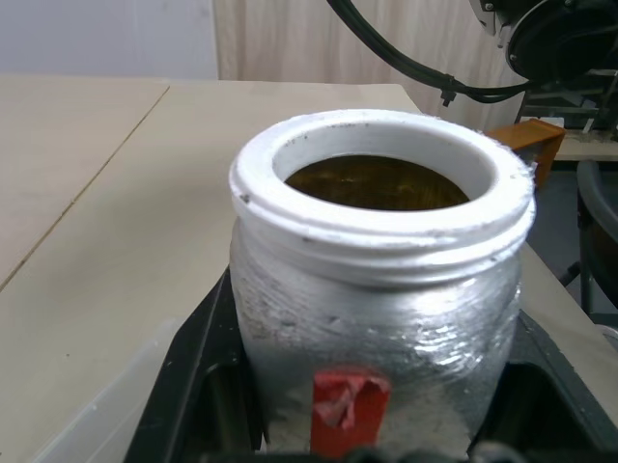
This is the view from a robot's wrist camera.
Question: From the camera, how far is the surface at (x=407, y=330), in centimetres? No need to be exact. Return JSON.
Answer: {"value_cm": 5}

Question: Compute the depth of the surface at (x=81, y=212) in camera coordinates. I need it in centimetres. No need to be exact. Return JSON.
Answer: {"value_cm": 31}

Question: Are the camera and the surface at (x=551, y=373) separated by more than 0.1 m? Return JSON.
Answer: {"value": false}

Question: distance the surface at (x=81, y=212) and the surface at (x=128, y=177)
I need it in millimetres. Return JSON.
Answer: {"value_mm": 61}

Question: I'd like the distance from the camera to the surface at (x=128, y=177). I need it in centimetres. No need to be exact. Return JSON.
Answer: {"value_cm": 36}

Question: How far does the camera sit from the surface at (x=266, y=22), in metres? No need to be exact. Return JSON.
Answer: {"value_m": 0.91}

